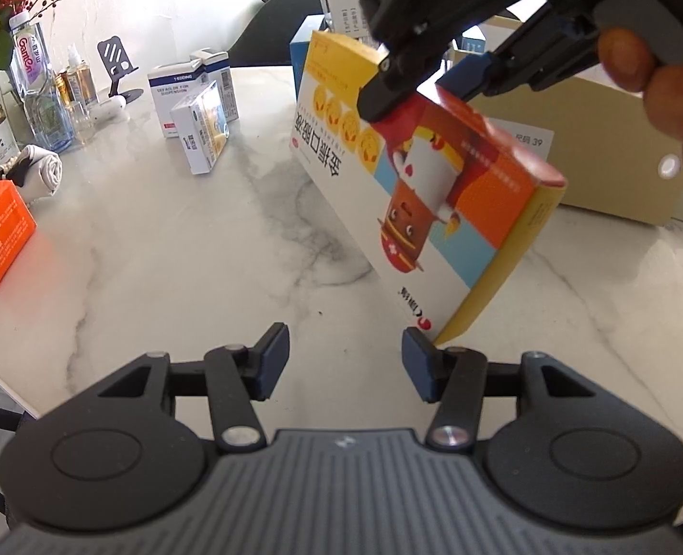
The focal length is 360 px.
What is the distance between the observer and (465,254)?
0.400 ft

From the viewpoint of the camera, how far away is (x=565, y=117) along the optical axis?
0.208 meters

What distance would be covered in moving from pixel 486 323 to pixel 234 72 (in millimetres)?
570

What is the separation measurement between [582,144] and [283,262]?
24.5 cm

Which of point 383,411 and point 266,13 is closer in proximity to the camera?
point 383,411

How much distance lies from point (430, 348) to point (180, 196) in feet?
0.882

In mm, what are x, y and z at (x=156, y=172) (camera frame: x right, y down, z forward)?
(-193, -105, 324)

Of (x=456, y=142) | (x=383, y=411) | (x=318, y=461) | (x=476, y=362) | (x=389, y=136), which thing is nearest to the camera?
(x=318, y=461)

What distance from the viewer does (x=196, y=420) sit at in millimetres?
169

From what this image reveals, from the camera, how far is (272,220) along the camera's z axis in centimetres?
26.8

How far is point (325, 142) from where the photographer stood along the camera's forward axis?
196 mm

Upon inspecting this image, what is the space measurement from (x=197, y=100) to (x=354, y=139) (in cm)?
18.9

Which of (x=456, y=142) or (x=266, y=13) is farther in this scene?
(x=266, y=13)

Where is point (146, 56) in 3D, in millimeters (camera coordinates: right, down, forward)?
(-492, -539, 668)

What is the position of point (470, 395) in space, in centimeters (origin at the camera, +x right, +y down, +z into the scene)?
(3.0, 2.8, 7.6)

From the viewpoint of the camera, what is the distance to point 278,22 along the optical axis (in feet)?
3.127

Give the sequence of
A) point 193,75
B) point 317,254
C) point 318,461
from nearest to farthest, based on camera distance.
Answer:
point 318,461, point 317,254, point 193,75

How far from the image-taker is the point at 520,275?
0.736 ft

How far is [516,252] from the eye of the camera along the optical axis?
11.2cm

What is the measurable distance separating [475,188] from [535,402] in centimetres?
7.5

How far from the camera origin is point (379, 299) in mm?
219

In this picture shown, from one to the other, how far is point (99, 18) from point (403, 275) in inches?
32.72

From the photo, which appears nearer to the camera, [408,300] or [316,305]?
[408,300]
